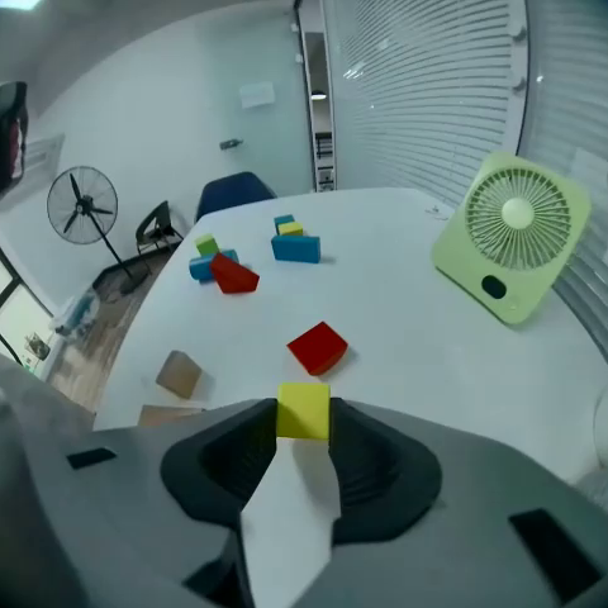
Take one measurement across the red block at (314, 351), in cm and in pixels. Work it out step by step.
True size: about 3.6 cm
Opposite edges: (300, 363), (338, 333)
Apparent size = sqrt((338 - 300)^2 + (363 - 333)^2) = 48 px
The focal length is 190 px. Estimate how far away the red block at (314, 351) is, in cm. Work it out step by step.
Distance from the camera = focal length * true size / apparent size = 190 * 3.6 / 48 = 14.2 cm
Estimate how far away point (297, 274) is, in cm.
23.0
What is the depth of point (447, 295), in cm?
17.9
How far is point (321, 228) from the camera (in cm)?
30.7
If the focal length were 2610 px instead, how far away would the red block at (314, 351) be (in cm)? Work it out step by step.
Distance from the camera = focal length * true size / apparent size = 2610 * 3.6 / 48 = 195.8 cm
